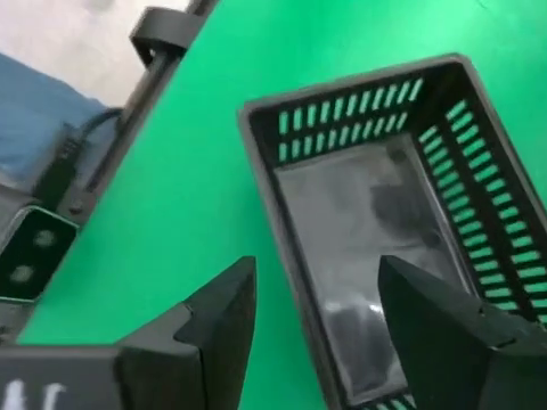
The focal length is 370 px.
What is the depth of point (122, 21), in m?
1.15
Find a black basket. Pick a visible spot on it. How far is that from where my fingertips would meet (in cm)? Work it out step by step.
Where the fingertips would meet: pixel (318, 270), depth ≈ 10.9 cm
Black basket: pixel (396, 129), depth ≈ 20.4 cm
Ahead = object depth - fingertip depth = 20.4 - 10.9 = 9.5 cm
Right of the fingertips ≈ 5.2 cm
Down from the fingertips ≈ -6.2 cm
Distance = √(ahead² + right² + down²) = √(9.5² + 5.2² + (-6.2)²) = 12.5 cm
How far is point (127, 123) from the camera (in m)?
0.22
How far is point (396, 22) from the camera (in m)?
0.23
